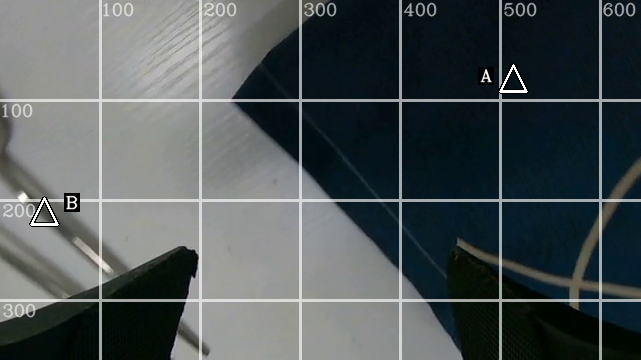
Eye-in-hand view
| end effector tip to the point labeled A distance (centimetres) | 11.0 |
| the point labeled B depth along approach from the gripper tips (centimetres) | 5.8 |
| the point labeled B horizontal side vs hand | left |
